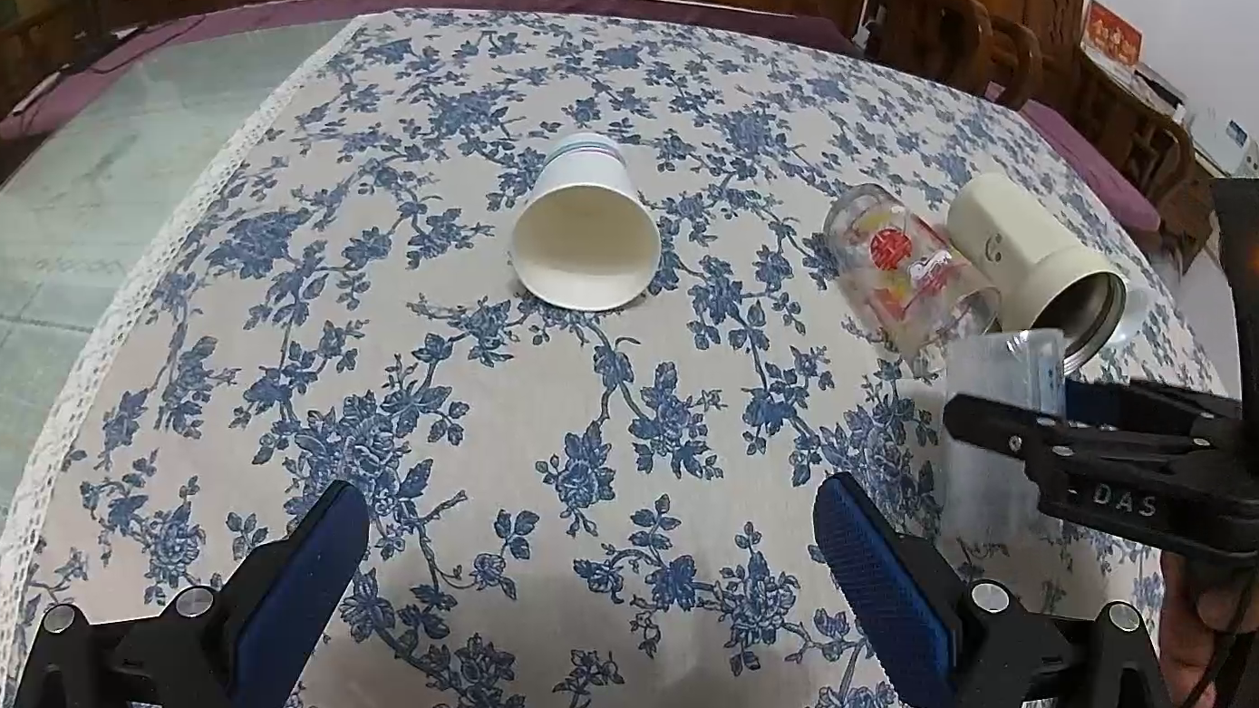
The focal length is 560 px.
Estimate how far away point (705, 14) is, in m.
1.035
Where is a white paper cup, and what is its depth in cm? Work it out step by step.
Position in the image: (585, 243)
Edges: (530, 197), (658, 259)
Apparent size = sqrt((658 - 530)^2 + (259 - 197)^2) = 142 px
True size: about 6.6 cm
Depth = focal length * true size / apparent size = 560 * 6.6 / 142 = 26.0 cm
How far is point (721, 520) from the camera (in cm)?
21.1
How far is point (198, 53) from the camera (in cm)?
54.0
